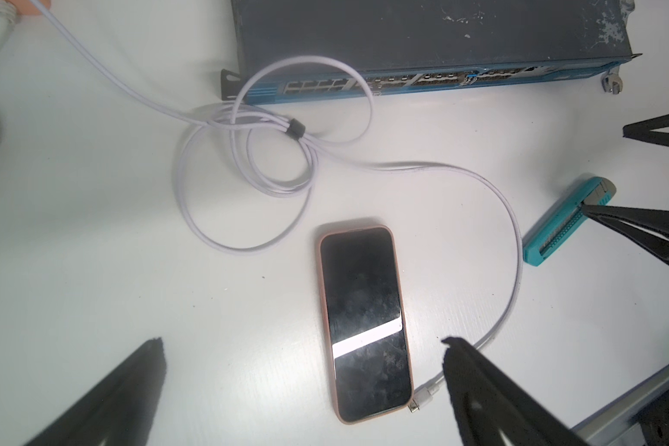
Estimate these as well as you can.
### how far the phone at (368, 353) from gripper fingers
7.3 in

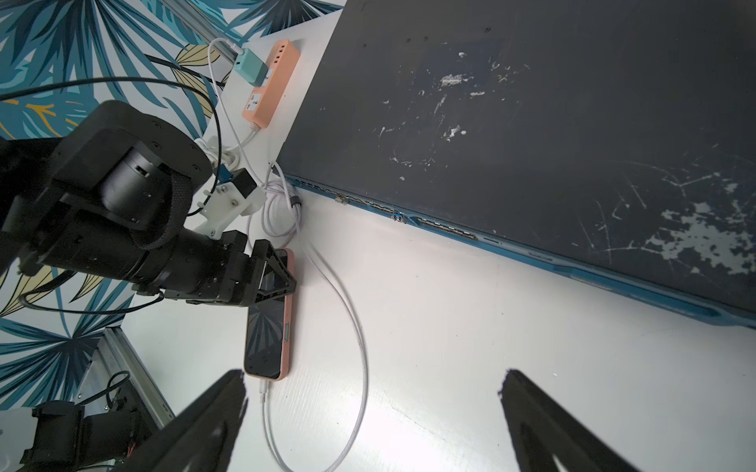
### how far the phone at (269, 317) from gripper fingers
10.9 in

